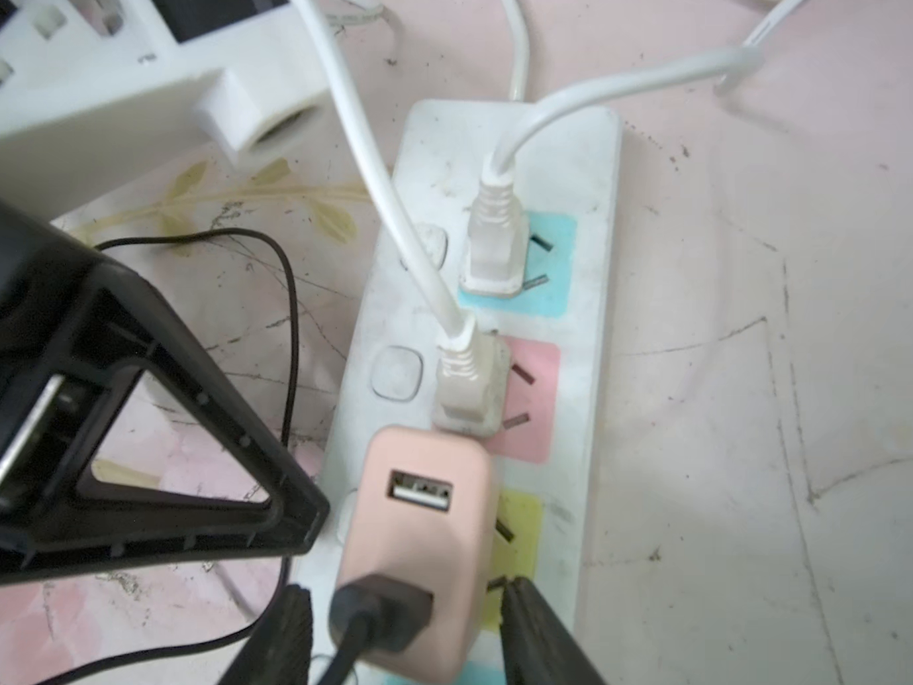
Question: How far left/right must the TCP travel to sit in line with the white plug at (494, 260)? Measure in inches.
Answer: 1.1 inches right.

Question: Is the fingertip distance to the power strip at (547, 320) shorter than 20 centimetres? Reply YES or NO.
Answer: YES.

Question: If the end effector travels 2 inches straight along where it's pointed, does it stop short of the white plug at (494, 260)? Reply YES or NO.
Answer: YES.

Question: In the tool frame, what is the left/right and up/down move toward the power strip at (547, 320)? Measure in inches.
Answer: 1.8 inches right, 1.3 inches up.

